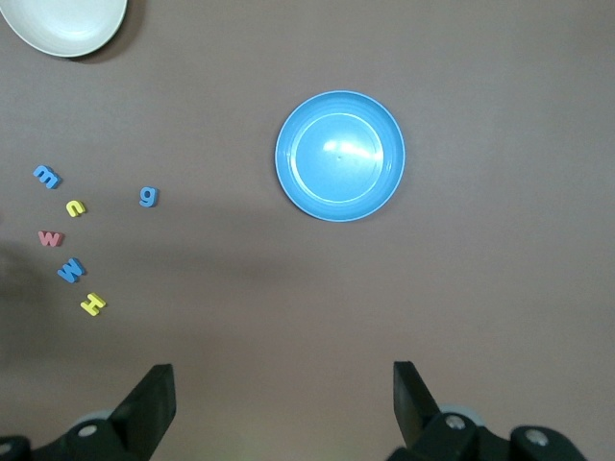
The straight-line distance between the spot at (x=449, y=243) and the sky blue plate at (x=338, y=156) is 0.228 m.
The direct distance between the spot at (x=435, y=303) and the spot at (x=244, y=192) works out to 0.366 m.
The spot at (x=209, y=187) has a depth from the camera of 0.604 m.
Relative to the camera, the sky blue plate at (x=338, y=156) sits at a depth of 0.583 m.
